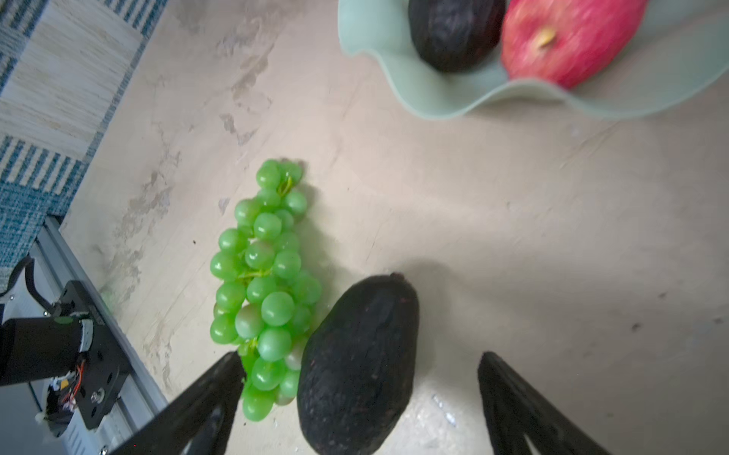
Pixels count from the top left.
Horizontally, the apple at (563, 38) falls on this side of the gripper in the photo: right
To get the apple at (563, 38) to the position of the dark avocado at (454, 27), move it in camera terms 4.1 centimeters left, 2.3 centimeters up and 2.5 centimeters forward.
